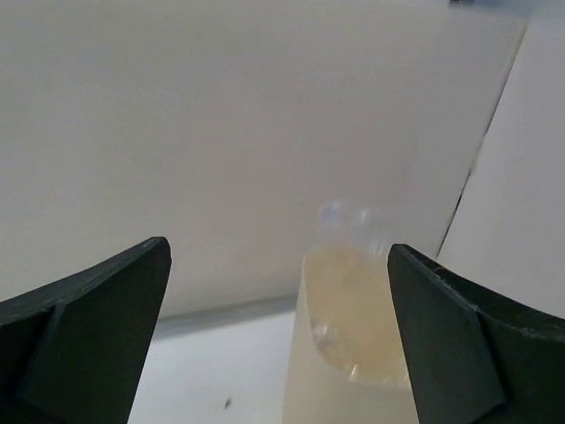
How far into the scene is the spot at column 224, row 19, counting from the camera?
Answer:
0.498 m
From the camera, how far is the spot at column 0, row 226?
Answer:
0.536 m
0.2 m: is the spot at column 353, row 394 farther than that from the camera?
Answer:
Yes
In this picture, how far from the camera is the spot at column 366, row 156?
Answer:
0.709 m
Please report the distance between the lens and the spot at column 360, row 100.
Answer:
0.640 m
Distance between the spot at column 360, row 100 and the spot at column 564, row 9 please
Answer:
0.421 m
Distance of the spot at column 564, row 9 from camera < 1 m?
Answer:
Yes
